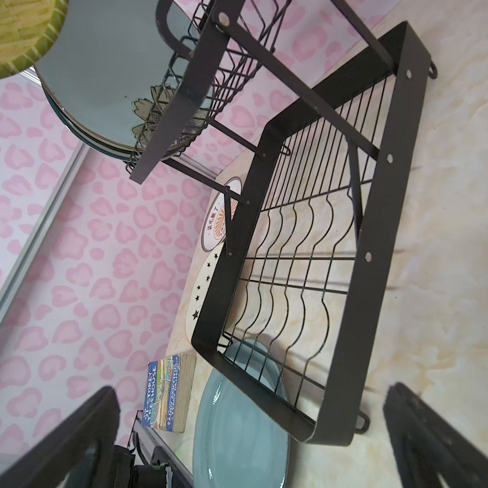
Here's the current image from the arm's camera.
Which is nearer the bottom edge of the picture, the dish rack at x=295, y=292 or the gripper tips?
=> the gripper tips
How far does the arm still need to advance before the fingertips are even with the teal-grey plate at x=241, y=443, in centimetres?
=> 15.8
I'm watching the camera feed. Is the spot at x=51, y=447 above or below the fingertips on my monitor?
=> below
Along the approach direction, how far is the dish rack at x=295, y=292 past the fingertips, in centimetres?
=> 26.2
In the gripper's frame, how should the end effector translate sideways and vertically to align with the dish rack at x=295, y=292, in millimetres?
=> 72 right, 147 down
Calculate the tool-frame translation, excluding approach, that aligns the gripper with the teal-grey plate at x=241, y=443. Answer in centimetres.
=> 0.7 left, 30.5 down
